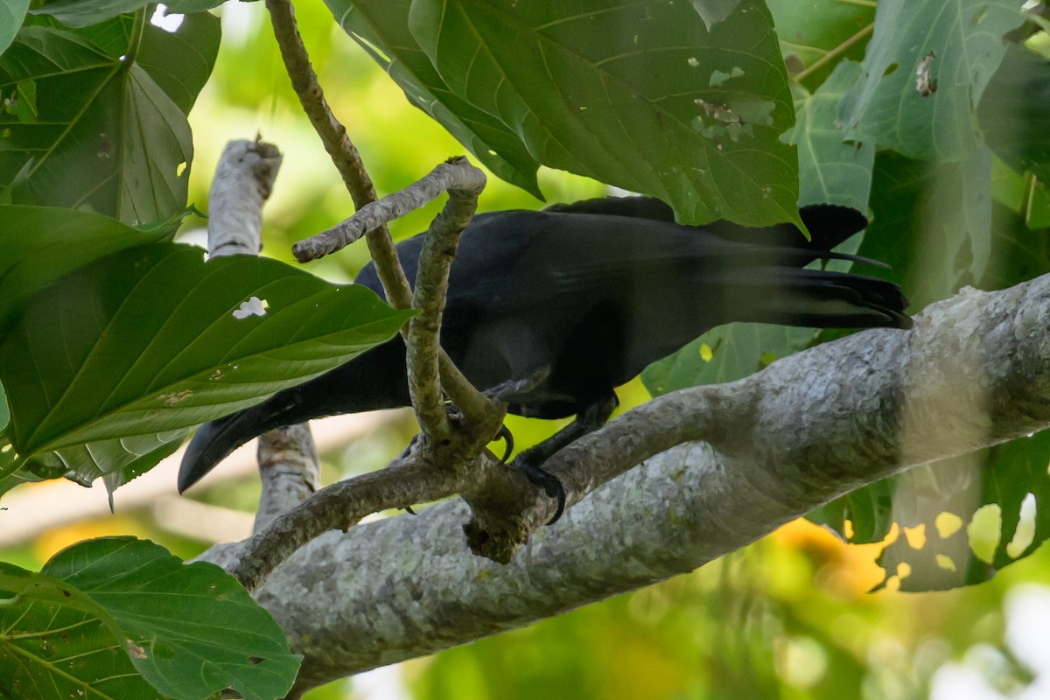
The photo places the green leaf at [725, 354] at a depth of 37.1 in.
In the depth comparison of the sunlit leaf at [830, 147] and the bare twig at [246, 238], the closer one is the sunlit leaf.
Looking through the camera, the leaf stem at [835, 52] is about 35.6 in away.
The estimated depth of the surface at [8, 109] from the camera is 27.7 in.
